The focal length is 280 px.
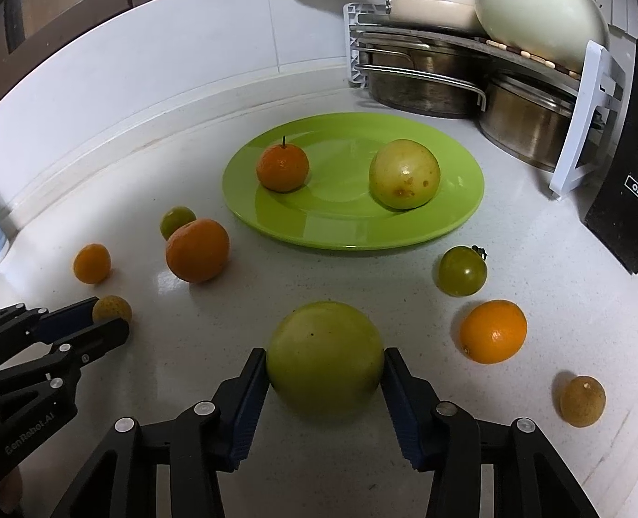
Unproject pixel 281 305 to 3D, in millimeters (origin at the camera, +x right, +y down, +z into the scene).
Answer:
(-21, 26, 156)

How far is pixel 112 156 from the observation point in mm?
353

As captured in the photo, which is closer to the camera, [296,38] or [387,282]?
[387,282]

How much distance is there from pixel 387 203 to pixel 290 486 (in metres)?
0.173

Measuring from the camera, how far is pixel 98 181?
0.327m

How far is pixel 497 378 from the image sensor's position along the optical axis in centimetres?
11.3

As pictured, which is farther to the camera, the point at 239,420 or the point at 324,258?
the point at 324,258

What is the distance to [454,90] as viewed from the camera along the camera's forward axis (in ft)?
0.973

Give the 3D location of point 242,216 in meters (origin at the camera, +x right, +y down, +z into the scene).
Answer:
(-0.051, -0.028, 0.181)

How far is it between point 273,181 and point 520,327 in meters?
0.185

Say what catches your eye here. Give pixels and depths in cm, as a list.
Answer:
- green plate (413,233): 15.8 cm
- stemmed tangerine (283,167): 19.9 cm
- large green fruit (325,357): 9.0 cm
- yellowish fruit (405,174): 16.4 cm

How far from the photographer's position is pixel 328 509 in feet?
0.272

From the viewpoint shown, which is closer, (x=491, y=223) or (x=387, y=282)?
(x=387, y=282)

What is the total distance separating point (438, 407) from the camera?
2.76 inches

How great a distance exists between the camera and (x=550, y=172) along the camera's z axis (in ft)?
0.794

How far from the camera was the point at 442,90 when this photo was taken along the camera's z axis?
30.1 centimetres

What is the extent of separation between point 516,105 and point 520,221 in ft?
0.502

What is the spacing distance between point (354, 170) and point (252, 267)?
124 millimetres
